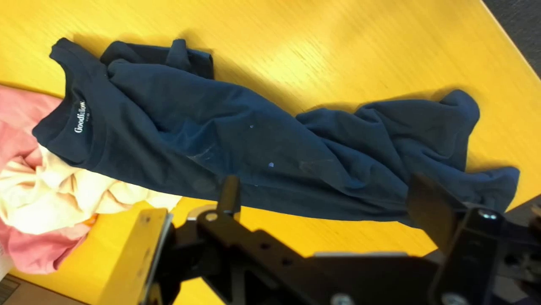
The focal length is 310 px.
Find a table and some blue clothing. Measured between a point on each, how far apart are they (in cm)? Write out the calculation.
Table: pixel (359, 51), depth ≈ 34.0 cm
Blue clothing: pixel (266, 139), depth ≈ 35.3 cm
Difference in the image plane ≈ 14.0 cm
Depth difference = 35.3 - 34.0 = 1.3 cm
Total distance = sqrt(difference in the image plane^2 + depth difference^2) = sqrt(14.0^2 + 1.3^2) = 14.1 cm
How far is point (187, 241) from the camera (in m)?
0.11
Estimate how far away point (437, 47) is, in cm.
33.1
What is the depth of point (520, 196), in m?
0.41
